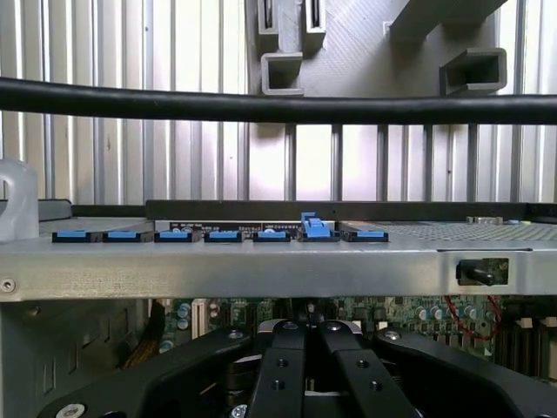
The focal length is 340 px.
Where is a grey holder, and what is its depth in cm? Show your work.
Location: (476, 73)
Opposite edges: (439, 71), (506, 71)
Size in the image = 506 − 439 = 67 px
Physical size ≈ 4.9 cm
Depth = focal length × physical size ÷ size in the image = 340 × 4.9 ÷ 67 = 24.9 cm
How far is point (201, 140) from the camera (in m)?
0.285
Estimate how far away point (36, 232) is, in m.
0.149
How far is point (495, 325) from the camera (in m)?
0.280
